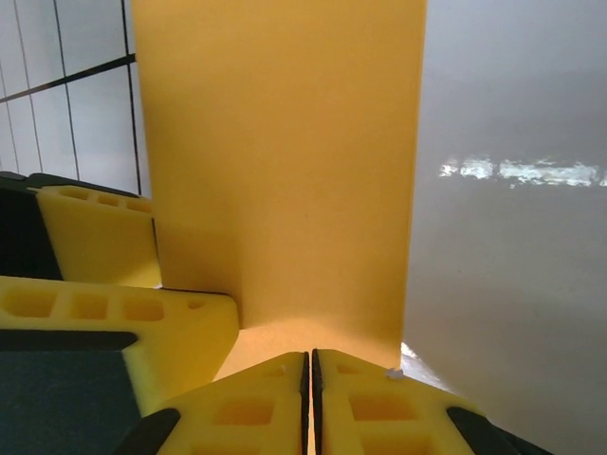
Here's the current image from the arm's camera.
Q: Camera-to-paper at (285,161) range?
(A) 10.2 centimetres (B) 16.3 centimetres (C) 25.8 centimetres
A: A
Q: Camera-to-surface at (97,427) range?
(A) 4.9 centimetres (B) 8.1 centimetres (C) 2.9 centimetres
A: B
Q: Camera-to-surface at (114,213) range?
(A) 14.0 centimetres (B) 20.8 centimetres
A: A
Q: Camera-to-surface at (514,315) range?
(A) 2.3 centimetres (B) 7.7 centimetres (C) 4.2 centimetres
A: B
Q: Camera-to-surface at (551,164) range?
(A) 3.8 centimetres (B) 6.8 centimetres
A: B
